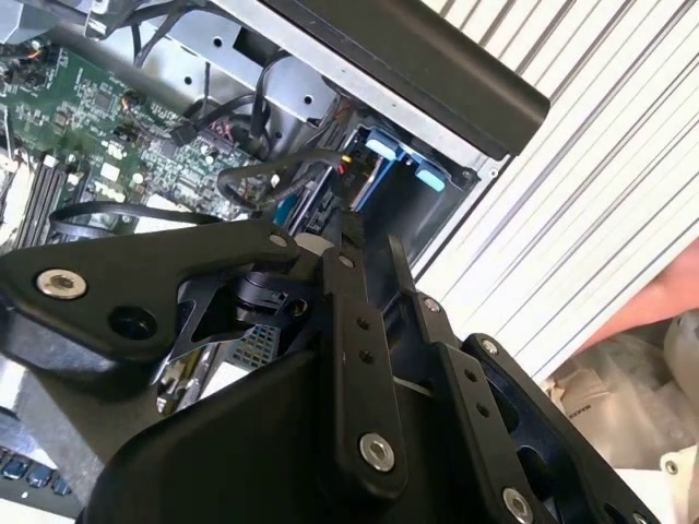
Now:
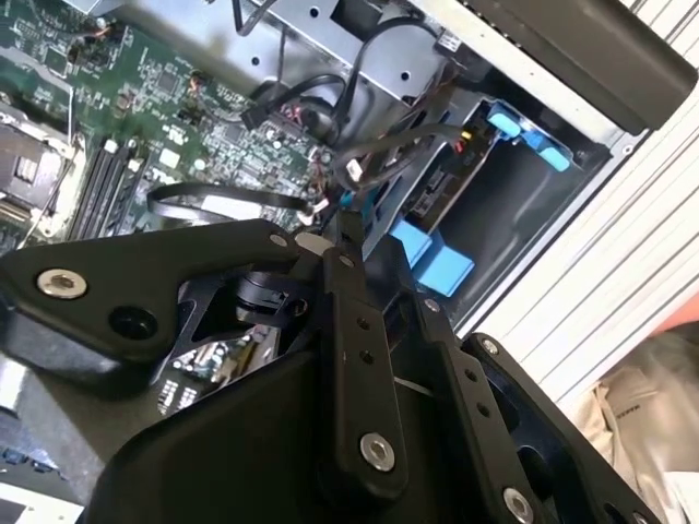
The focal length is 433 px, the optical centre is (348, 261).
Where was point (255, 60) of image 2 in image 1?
[187, 80]
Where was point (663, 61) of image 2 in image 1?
[515, 92]
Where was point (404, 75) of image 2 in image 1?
[307, 99]
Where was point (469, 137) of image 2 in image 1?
[349, 160]
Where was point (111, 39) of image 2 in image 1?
[45, 61]
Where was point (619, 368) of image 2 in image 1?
[575, 369]
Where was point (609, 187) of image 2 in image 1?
[537, 198]
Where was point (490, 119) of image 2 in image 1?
[367, 144]
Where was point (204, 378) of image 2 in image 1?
hidden
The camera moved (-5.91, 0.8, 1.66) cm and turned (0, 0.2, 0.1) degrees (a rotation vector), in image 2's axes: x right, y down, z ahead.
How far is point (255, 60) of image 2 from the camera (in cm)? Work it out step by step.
Same point in image 1: (187, 80)
Lens distortion: small
Without the rotation = (187, 80) rotated by (0, -0.2, -0.1) degrees = (185, 80)
Shift in x = 185 - 255 = -70 px
Pixels from centre = 185 - 348 = -163 px
Depth = (focal length * move right - pixels from centre * move ahead) / shift = (433 * (-5.91) - (-163) * 1.66) / (-70) = (-2559.03 - (-270.58)) / (-70) = -2288.45 / (-70) = 32.7 cm
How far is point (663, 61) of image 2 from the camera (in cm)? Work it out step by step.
Same point in image 1: (515, 92)
Lens distortion: small
Without the rotation = (515, 92) rotated by (0, -0.2, -0.1) degrees = (513, 92)
Shift in x = 513 - 663 = -150 px
Pixels from centre = 513 - 348 = 165 px
Depth = (focal length * move right - pixels from centre * move ahead) / shift = (433 * (-5.91) - 165 * 1.66) / (-150) = (-2559.03 - 273.9) / (-150) = -2832.93 / (-150) = 18.9 cm
